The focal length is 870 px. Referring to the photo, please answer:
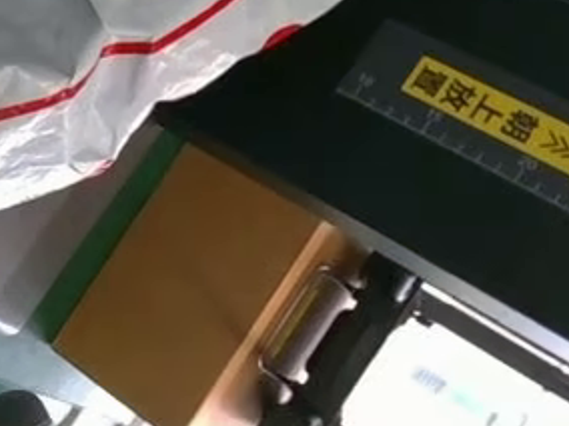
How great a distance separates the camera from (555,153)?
0.428m

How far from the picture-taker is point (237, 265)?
0.596 m

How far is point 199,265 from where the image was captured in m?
0.601

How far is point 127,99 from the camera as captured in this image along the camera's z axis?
259mm

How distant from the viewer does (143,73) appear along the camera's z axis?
0.255 metres

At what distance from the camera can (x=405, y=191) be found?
43.9cm

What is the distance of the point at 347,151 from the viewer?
17.72 inches

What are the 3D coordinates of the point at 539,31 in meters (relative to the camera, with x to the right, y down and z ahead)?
(0.121, -0.089, 0.447)

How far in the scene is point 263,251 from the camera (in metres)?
0.594

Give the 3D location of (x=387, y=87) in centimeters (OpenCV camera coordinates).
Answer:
(5.0, -6.4, 45.5)

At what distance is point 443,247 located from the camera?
42.8 cm

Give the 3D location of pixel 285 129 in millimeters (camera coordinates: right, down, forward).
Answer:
(-1, -44, 460)
